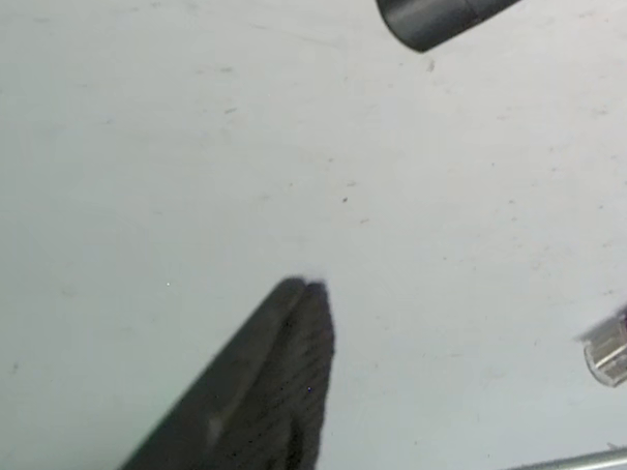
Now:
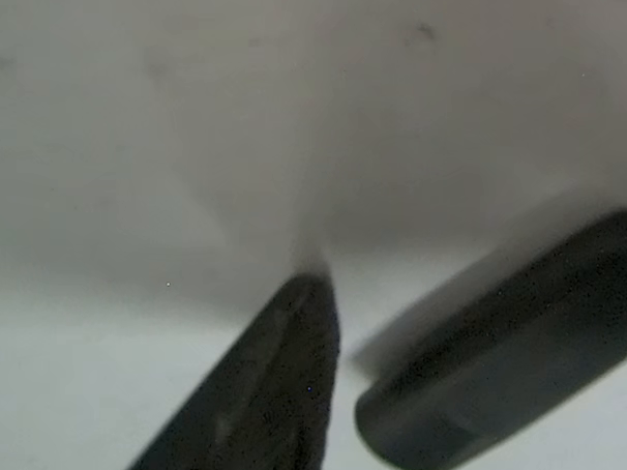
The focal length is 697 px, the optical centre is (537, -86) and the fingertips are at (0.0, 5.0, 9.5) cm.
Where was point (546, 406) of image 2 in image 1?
out of view
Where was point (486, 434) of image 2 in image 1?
[473, 9]
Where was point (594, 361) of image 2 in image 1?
out of view
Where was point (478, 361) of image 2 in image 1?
out of view
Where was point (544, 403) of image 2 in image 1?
out of view
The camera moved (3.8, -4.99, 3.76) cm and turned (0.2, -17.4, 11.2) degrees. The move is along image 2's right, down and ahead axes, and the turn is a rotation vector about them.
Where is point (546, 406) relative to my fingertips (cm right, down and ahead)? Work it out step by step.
Match in image 1: out of view, so can't triangulate
Depth ≈ 9.2 cm
Right of the camera ≈ 0.1 cm
Down from the camera ≈ 6.1 cm
Offset = (right, down, depth) - fingertips = (0.1, 6.1, 9.2) - (0.0, 5.0, 9.5) = (0.1, 1.1, -0.3) cm
Is that point where the fingertips would close? yes
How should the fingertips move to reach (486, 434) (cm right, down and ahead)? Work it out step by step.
Match in image 1: (473, 9)
Lens distortion: small
With the camera's turn undone = (473, 9) rotated by (-0.2, 17.4, -11.2) degrees = (706, 3)
Disparity in y = 3 - 434 = -431 px
Pixels from centre = 3 - (-86) = 89 px
Depth = (focal length · move down - pixels from centre · move ahead) / disparity = (697 · (-4.99) - 89 · 3.76) / (-431) = (-3478.03 - 334.64) / (-431) = -3812.67 / (-431) = 8.8 cm
Right of the camera ≈ -0.6 cm
Down from the camera ≈ 6.2 cm
Offset = (right, down, depth) - fingertips = (-0.6, 6.2, 8.8) - (0.0, 5.0, 9.5) = (-0.6, 1.2, -0.7) cm
Is that point where the fingertips would close? yes
